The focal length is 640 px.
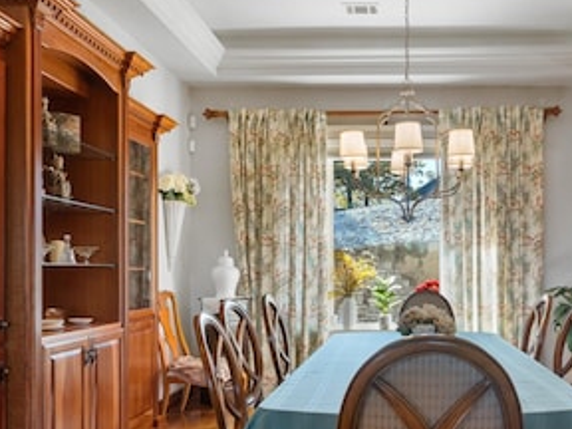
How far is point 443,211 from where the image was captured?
5492mm

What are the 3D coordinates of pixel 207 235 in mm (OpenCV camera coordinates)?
(-667, 203, 5999)

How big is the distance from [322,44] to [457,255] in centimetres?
210

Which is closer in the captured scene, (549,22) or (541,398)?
(541,398)

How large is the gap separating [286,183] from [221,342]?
354cm

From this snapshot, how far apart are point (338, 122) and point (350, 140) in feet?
7.88

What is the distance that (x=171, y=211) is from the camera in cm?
556

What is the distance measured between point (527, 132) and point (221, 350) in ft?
13.2

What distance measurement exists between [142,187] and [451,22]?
8.64 feet

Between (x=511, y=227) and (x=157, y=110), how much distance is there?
3083 millimetres

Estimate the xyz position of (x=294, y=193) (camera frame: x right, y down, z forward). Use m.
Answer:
(0.11, -0.17, 5.75)

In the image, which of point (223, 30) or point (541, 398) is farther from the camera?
point (223, 30)

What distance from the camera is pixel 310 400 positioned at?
2.05 meters

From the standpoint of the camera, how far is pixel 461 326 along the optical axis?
5.43 m

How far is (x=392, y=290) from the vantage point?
5.39 metres

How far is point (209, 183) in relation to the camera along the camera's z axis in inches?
238

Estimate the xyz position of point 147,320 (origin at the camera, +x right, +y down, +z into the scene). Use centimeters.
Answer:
(-96, 78, 483)

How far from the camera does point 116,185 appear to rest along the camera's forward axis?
4.11 metres

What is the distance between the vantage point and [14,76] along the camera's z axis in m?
3.26

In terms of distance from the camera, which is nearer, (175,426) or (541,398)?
(541,398)

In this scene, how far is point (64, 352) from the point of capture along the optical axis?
3.42 metres

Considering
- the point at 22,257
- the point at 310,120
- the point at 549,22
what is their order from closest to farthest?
the point at 22,257 < the point at 549,22 < the point at 310,120

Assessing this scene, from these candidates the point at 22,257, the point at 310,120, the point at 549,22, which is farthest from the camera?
the point at 310,120
